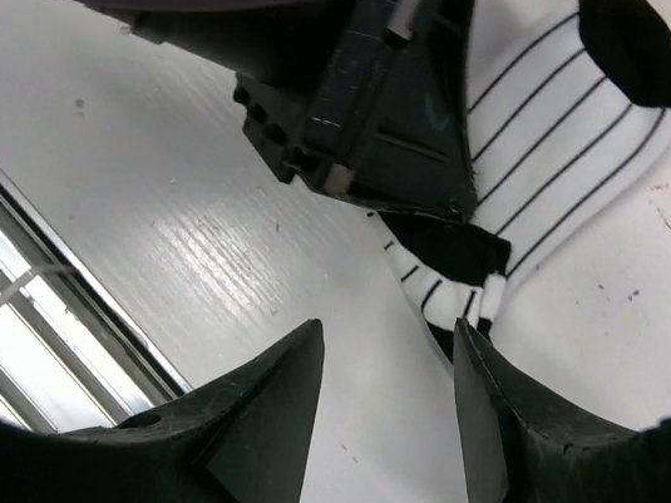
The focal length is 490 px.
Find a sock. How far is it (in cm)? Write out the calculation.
Location: (578, 107)
Opposite edges: (403, 286), (661, 20)
Size in the image = √((661 − 403)² + (286 − 20)²) = 371 px
Actual size ≈ 16.4 cm
Depth = focal length × actual size / size in the image = 490 × 16.4 / 371 = 21.7 cm
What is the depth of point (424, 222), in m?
0.21
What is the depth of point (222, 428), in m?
0.07
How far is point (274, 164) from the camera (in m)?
0.15
